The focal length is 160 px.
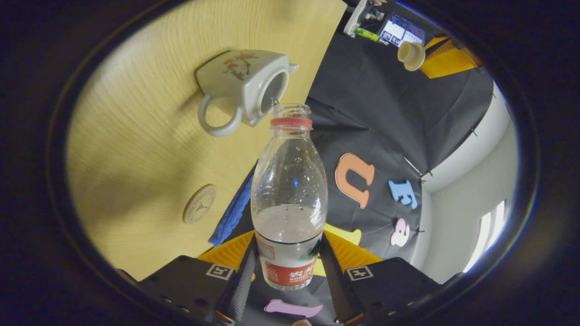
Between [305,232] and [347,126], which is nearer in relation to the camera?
[305,232]

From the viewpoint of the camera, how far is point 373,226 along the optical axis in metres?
0.730

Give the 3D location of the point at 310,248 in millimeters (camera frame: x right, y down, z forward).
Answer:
(16, 76, 101)

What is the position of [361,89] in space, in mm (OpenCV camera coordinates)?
(484, -572, 837)

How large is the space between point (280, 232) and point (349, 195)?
2.533 ft

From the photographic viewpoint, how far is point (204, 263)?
6.1 centimetres

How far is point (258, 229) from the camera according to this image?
10.4 cm

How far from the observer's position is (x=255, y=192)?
0.106 metres

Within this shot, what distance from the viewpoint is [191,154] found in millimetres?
203

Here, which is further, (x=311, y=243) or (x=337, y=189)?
(x=337, y=189)

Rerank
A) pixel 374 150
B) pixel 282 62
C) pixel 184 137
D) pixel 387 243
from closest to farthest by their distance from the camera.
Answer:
pixel 282 62 < pixel 184 137 < pixel 387 243 < pixel 374 150

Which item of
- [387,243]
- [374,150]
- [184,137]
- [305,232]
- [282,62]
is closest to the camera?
[305,232]

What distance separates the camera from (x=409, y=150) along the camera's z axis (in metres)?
1.076

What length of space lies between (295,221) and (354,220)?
0.770 meters

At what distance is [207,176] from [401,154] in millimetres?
1535

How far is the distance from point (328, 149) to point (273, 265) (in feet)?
2.687

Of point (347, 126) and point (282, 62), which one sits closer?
point (282, 62)

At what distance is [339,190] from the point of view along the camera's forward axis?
76.4 centimetres

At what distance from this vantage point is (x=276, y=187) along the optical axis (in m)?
0.098

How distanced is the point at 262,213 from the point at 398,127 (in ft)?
4.209

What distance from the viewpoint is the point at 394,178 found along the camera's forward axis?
3.295 ft

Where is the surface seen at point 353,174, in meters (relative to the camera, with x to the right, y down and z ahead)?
(0.383, 0.077, 0.852)
